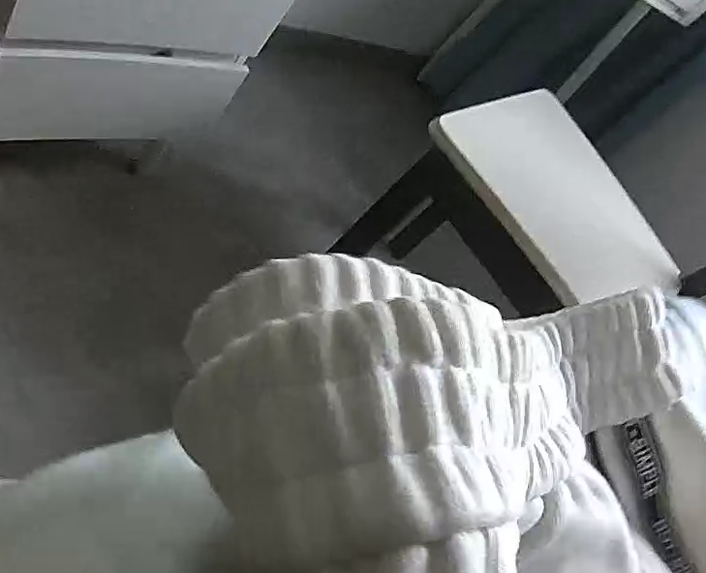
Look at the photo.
Query: Check whether the distance from the camera to pixel (207, 252) is below 2.3 m. Write 1 for yes and 0 for no.
Result: 1
Query: If you measured straight from pixel (389, 21) to pixel (422, 138) with a ruler, what would you get? Round it.
Result: 0.3 m
Query: How far back from the lens is pixel (171, 200)? Round it.
Result: 1.1 m
Query: What's the range from the camera to pixel (422, 138)? Round it.
Result: 1.6 m
Query: Can you tell me whether pixel (91, 287) or pixel (389, 21) is closer to the camera?
Result: Pixel (91, 287)
Query: depth of pixel (260, 68)
Round it.
Result: 1.5 m
Query: Length of the straight line joining pixel (171, 200) and pixel (260, 68)? Round it.
Result: 0.4 m
Query: is pixel (369, 124) closer than 4 m to the camera
Write 1 for yes and 0 for no.
Result: 1
